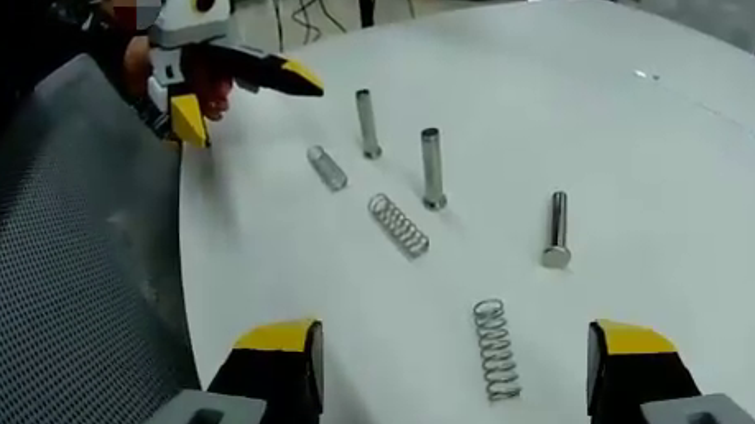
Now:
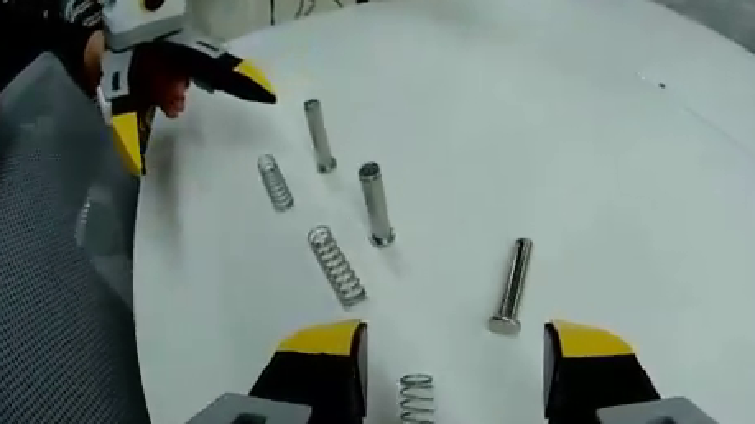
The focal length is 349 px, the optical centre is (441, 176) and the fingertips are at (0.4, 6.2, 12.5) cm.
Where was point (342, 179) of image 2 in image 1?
[391, 161]
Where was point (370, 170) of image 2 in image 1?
[431, 131]
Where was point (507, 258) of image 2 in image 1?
[546, 210]
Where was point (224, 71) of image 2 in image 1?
[271, 70]
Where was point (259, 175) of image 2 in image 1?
[309, 163]
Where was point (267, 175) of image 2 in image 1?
[317, 162]
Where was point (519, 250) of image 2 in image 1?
[556, 200]
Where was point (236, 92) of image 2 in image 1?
[282, 89]
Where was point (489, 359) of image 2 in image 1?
[544, 289]
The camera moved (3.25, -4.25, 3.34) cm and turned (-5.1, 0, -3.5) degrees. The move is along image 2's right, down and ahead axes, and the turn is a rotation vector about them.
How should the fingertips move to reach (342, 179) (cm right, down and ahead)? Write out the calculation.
In image 1: (391, 161)
Lens distortion: small
Corrected for the turn = (391, 161) rotated by (5.1, 0, 3.5) degrees = (393, 127)
Disparity in y = 127 - 179 = -52 px
Pixels from centre = 127 - 176 = -49 px
Depth = (focal length · move down - pixels from centre · move ahead) / disparity = (349 · (-4.25) - (-49) · 3.34) / (-52) = (-1483.25 - (-163.66)) / (-52) = -1319.59 / (-52) = 25.4 cm
Right of the camera ≈ -7.4 cm
Down from the camera ≈ 0.2 cm
From the fingertips = (right, down, depth) - fingertips = (-7.4, 0.2, 25.4) - (0.4, 6.2, 12.5) = (-7.8, -6.0, 12.9) cm
Between the fingers? no
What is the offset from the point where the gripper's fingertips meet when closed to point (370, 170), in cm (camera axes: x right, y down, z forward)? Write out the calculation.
In image 1: (431, 131)
Lens distortion: small
Corrected for the turn = (431, 131) rotated by (5.1, 0, 3.5) degrees = (435, 98)
Disparity in y = 98 - 170 = -72 px
Pixels from centre = 98 - 176 = -78 px
Depth = (focal length · move down - pixels from centre · move ahead) / disparity = (349 · (-4.25) - (-78) · 3.34) / (-72) = (-1483.25 - (-260.52)) / (-72) = -1222.73 / (-72) = 17.0 cm
Right of the camera = (x - centre x) · depth / focal length = (370 - 441) · 17.0 / 349 = -3.5 cm
Down from the camera = (y - centre y) · depth / focal length = (170 - 176) · 17.0 / 349 = -0.3 cm
From the fingertips = (right, down, depth) - fingertips = (-3.5, -0.3, 17.0) - (0.4, 6.2, 12.5) = (-3.9, -6.5, 4.5) cm
Between the fingers? no
